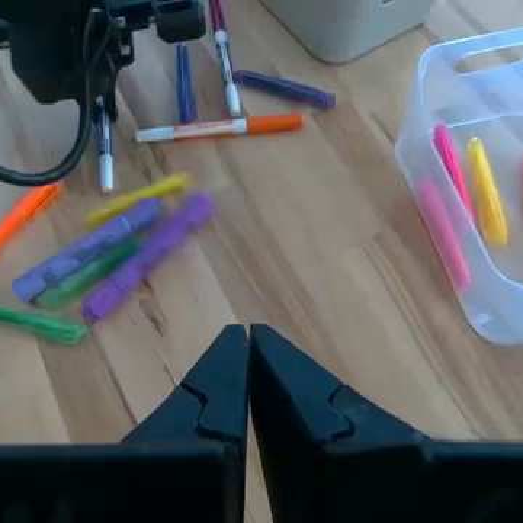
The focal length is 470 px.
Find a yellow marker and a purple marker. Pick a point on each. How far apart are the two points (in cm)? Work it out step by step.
Yellow marker: pixel (493, 223), depth ≈ 33.4 cm
Purple marker: pixel (105, 298), depth ≈ 32.5 cm
Offset across the image ≈ 27.9 cm
Depth offset = 33.4 − 32.5 = 0.9 cm
Distance = √(offset across the image² + depth offset²) = √(27.9² + 0.9²) = 27.9 cm
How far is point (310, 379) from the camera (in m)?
0.08
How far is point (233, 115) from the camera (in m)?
0.39
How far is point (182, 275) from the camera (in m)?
0.34
